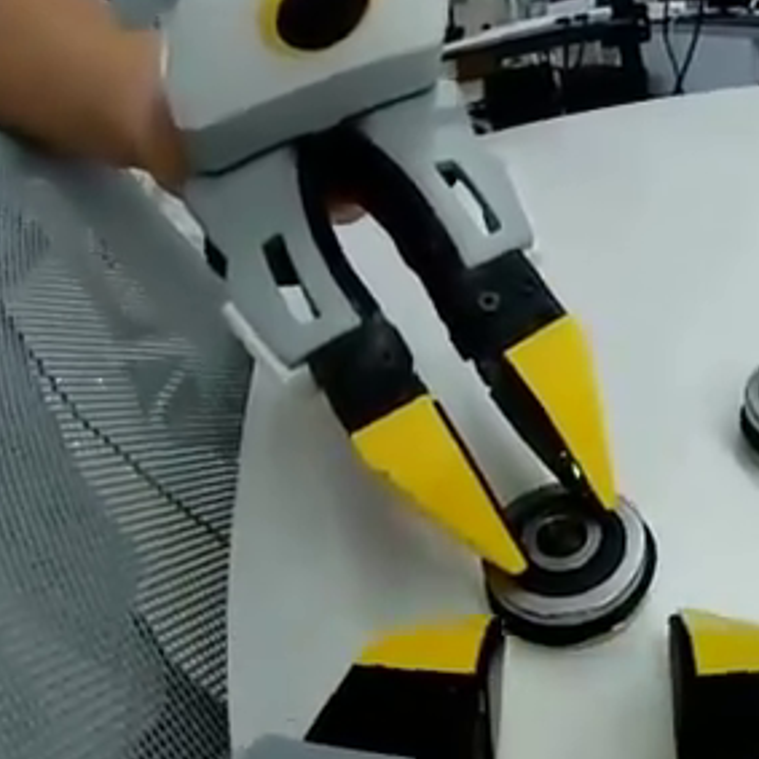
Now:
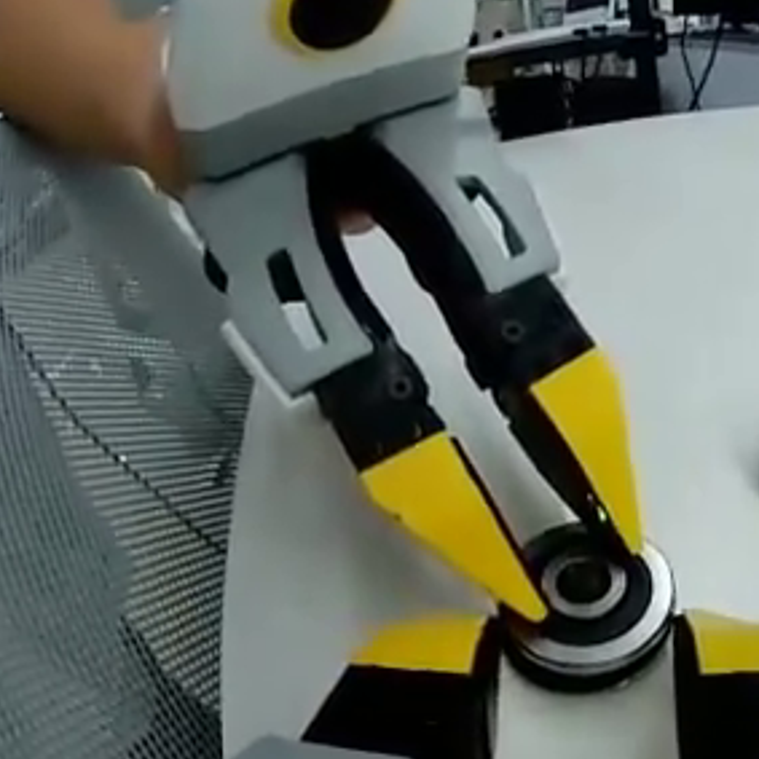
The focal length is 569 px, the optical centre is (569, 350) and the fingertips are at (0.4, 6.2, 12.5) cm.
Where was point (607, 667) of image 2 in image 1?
[585, 617]
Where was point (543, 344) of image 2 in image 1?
[517, 312]
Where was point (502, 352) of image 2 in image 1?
[480, 320]
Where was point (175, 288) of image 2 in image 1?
[177, 284]
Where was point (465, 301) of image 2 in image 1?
[446, 277]
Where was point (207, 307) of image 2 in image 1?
[209, 296]
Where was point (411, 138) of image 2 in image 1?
[393, 128]
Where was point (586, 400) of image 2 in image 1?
[559, 367]
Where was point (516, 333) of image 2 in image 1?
[492, 303]
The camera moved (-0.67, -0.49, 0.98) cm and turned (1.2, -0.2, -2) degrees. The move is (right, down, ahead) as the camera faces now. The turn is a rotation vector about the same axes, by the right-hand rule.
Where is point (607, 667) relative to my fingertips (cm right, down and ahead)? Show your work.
Same point in image 1: (585, 617)
Lens distortion: too large to triangulate
Depth ≈ 11.3 cm
Right of the camera ≈ 0.8 cm
Down from the camera ≈ 7.1 cm
From the fingertips = (right, down, depth) - fingertips = (0.8, 7.1, 11.3) - (0.4, 6.2, 12.5) = (0.4, 0.9, -1.2) cm
Is that point where the fingertips would close? yes
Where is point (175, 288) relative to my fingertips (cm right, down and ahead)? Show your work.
Same point in image 1: (177, 284)
Lens distortion: too large to triangulate
Depth ≈ 24.9 cm
Right of the camera ≈ -21.0 cm
Down from the camera ≈ -3.3 cm
From the fingertips = (right, down, depth) - fingertips = (-21.0, -3.3, 24.9) - (0.4, 6.2, 12.5) = (-21.4, -9.5, 12.4) cm
Is that point where the fingertips would close? no
